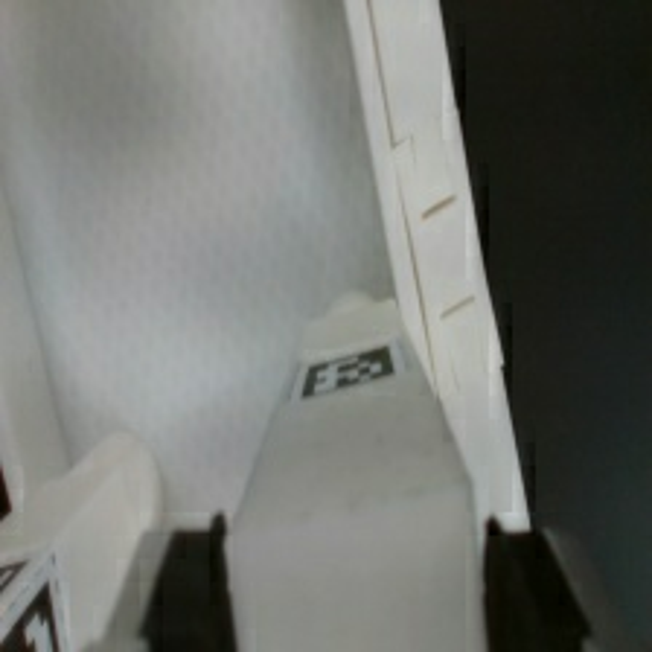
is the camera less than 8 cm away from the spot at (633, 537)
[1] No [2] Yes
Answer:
1
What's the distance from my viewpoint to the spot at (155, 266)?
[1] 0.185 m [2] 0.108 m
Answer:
1
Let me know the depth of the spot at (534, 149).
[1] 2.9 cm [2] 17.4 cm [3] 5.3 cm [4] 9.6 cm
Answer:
2
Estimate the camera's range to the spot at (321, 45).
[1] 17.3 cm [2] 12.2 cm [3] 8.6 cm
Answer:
1
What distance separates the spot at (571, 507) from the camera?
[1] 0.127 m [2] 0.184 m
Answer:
2
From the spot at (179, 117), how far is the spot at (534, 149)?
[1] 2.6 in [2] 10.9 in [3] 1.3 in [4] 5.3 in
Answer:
4
